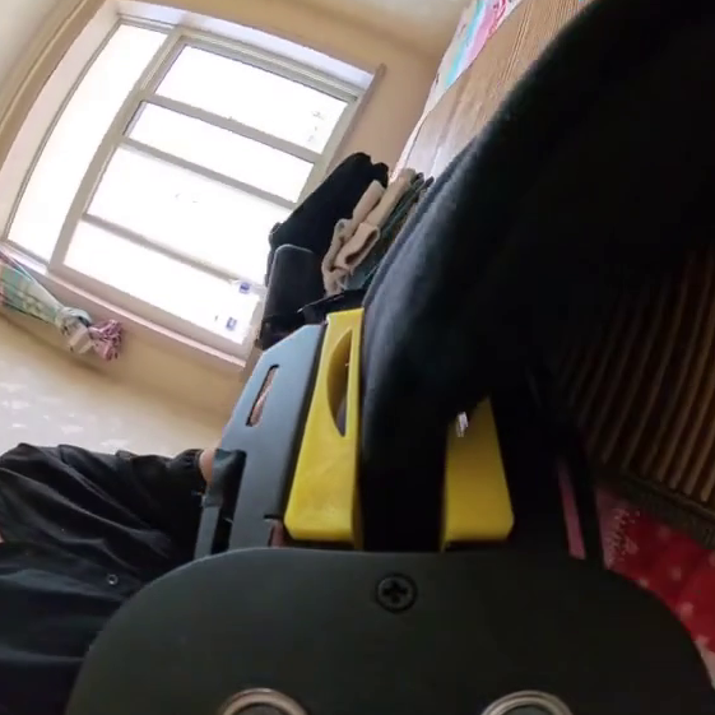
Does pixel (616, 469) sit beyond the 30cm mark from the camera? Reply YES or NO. NO.
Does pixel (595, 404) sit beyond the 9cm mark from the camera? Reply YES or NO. YES.
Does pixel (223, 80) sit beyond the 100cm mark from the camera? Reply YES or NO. YES.
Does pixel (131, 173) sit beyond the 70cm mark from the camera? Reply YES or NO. YES.
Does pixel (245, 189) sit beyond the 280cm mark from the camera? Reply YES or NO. NO.
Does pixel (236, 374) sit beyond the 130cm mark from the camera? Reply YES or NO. YES.
